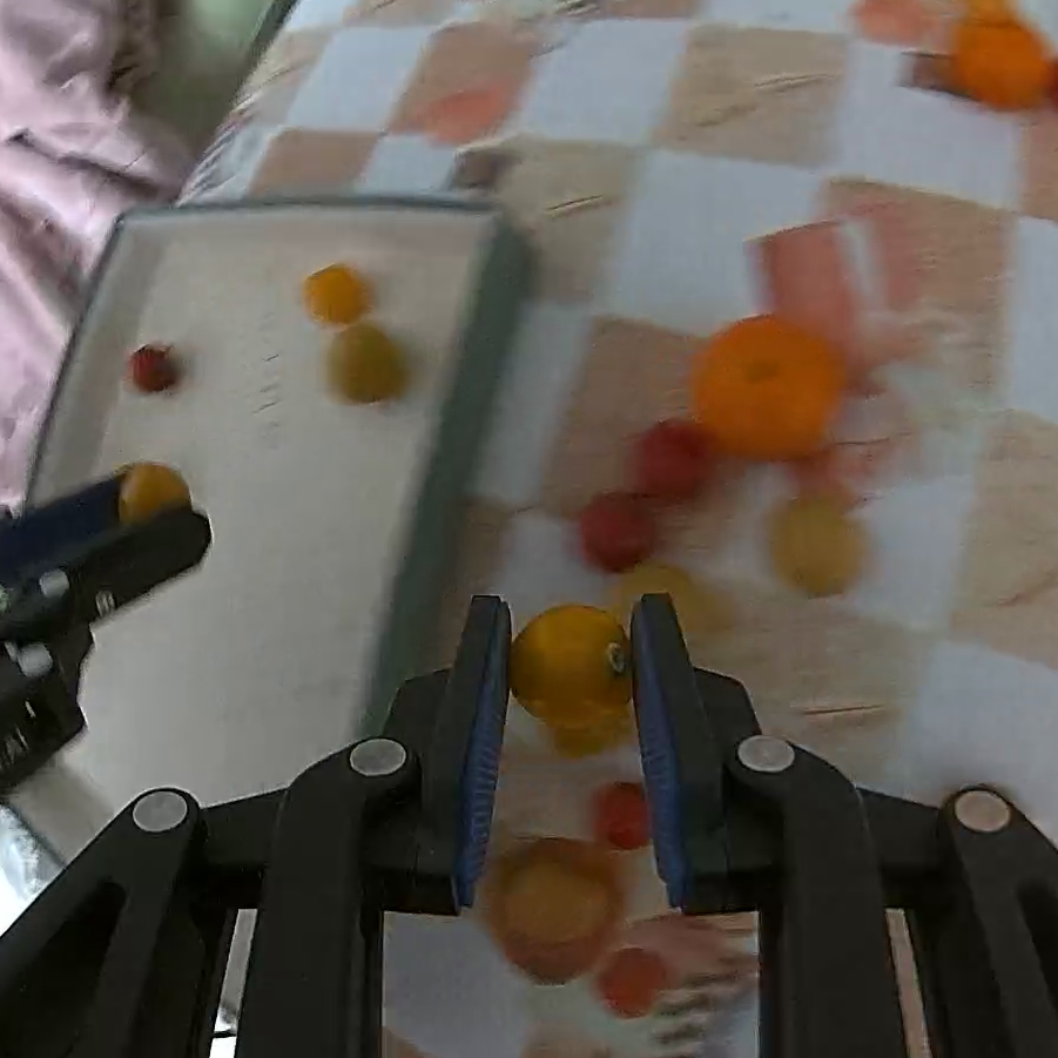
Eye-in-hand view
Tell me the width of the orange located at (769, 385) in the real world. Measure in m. 0.039 m.
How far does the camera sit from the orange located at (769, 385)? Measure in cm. 17.4 cm.
